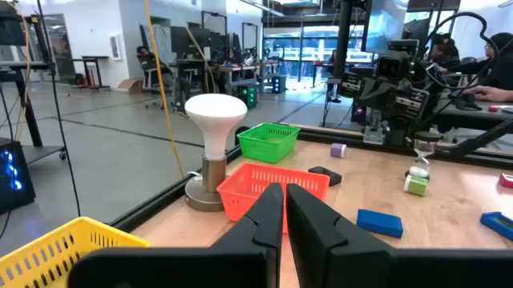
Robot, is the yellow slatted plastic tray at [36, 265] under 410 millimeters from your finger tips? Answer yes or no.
Yes

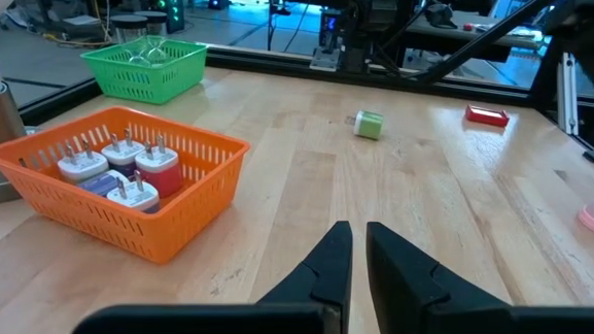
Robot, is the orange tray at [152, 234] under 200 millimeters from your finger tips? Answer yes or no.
Yes

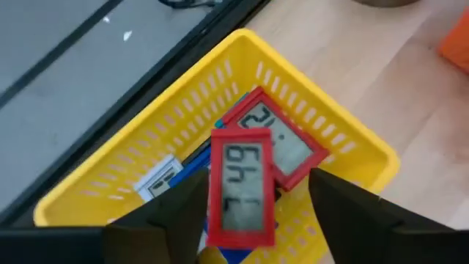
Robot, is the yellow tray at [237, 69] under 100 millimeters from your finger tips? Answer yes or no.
Yes

